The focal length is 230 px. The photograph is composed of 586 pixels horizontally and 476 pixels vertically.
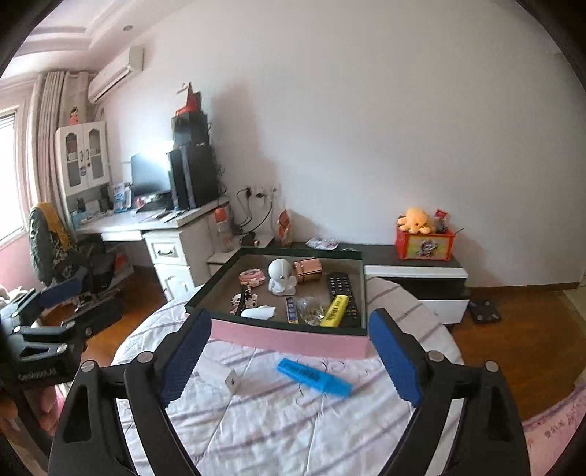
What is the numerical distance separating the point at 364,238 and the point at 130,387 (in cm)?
139.5

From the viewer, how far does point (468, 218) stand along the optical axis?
1.093 m

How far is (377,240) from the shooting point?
4.332ft

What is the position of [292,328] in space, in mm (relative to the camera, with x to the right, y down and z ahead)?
(6, 99, 279)

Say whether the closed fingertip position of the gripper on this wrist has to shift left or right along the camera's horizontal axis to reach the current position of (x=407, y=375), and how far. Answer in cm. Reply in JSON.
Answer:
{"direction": "right", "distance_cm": 4.4}

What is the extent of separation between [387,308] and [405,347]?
311 millimetres

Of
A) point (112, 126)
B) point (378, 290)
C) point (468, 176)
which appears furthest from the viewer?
point (112, 126)

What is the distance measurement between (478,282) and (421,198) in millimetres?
830

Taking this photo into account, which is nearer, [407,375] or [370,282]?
[407,375]

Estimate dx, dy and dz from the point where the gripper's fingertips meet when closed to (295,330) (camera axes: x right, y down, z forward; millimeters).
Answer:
(8, 65, 149)

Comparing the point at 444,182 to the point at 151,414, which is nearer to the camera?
the point at 151,414

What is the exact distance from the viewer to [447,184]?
41.88 inches

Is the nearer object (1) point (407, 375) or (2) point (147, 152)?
(1) point (407, 375)

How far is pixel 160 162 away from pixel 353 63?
139.9 centimetres

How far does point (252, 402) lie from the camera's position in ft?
0.739

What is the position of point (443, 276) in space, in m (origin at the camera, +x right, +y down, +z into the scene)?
(0.778, 0.130, 0.933)

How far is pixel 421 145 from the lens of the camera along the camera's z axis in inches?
40.32

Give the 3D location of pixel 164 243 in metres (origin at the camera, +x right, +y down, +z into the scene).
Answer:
(-0.652, -0.041, 1.063)

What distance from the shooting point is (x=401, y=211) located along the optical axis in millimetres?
1211

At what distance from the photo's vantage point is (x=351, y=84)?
0.989 m

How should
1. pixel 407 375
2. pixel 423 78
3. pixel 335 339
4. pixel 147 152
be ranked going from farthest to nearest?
pixel 147 152 > pixel 423 78 > pixel 335 339 > pixel 407 375

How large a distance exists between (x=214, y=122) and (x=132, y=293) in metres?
1.632

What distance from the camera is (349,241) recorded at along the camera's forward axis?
1.371m

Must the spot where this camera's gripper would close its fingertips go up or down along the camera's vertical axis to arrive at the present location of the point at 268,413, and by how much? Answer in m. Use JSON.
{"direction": "down", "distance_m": 0.151}

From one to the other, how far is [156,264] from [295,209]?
90.6 centimetres

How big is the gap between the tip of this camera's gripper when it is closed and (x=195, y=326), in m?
0.056

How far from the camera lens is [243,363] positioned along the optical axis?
284 millimetres
